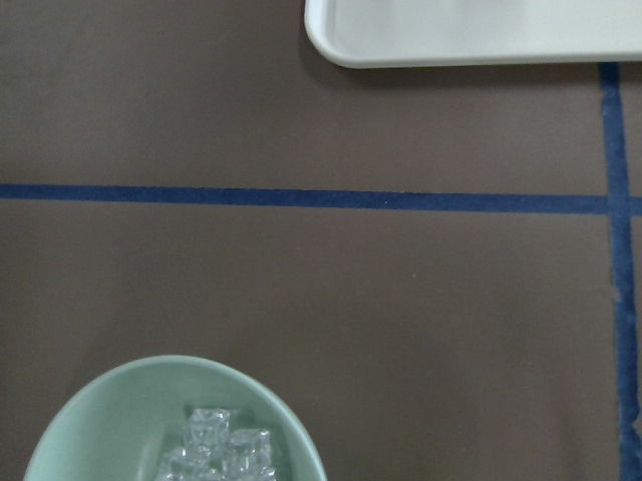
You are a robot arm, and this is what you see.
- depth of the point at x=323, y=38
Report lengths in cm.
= 26.6
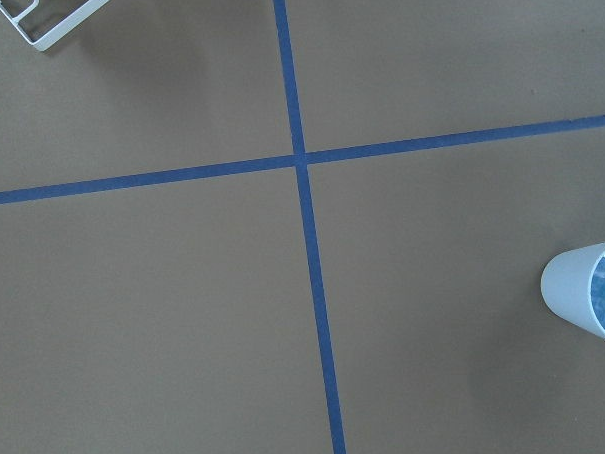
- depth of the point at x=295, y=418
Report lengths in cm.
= 38.3
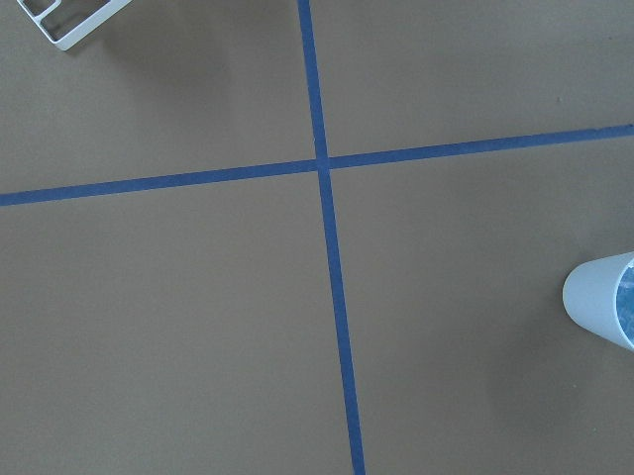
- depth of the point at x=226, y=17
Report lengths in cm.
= 38.8
